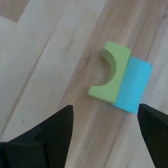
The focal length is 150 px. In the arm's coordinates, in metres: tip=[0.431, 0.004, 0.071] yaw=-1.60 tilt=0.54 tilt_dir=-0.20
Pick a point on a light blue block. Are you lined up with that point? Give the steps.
Light blue block: at (132, 84)
Where the gripper would land: (94, 111)
Gap right in the image ≈ 0.041 m
Gap up in the image ≈ 0.029 m
Image right, in the arm's axes = (cos(yaw), sin(yaw)) = (cos(-1.60), sin(-1.60)) = (-0.029, -1.000)
Image up, in the arm's axes = (-sin(yaw), cos(yaw)) = (1.000, -0.029)
Move = gap right * image right + gap up * image up = 0.041 * (-0.029, -1.000) + 0.029 * (1.000, -0.029) = (0.028, -0.042) m
Goal = tip + move = (0.431, 0.004) + (0.028, -0.042) = (0.459, -0.038) m
Distance to move = sqrt(0.028^2 + (-0.042)^2) = 0.050 m
Lined up (within 0.02 m)? 0.050 >= 0.02, so no
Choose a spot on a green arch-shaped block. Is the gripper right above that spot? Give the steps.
Green arch-shaped block: at (118, 73)
Where the gripper would land: (94, 111)
Gap right in the image ≈ 0.023 m
Gap up in the image ≈ 0.038 m
Image right, in the arm's axes = (cos(yaw), sin(yaw)) = (cos(-1.60), sin(-1.60)) = (-0.029, -1.000)
Image up, in the arm's axes = (-sin(yaw), cos(yaw)) = (1.000, -0.029)
Move = gap right * image right + gap up * image up = 0.023 * (-0.029, -1.000) + 0.038 * (1.000, -0.029) = (0.037, -0.024) m
Goal = tip + move = (0.431, 0.004) + (0.037, -0.024) = (0.468, -0.020) m
Distance to move = sqrt(0.037^2 + (-0.024)^2) = 0.044 m
Lined up (within 0.02 m)? 0.044 >= 0.02, so no
